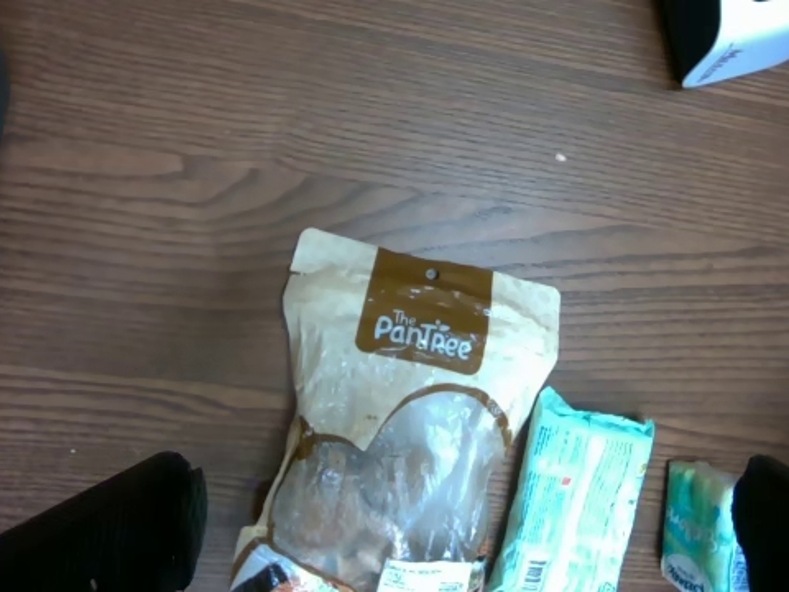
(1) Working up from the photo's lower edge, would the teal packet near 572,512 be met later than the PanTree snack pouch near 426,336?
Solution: No.
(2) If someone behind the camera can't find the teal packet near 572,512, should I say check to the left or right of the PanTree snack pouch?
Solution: Right.
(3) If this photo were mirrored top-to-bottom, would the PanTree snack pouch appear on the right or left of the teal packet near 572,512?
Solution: Left.
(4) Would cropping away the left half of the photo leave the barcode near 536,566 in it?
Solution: Yes.
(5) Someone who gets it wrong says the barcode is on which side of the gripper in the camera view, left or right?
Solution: Left.
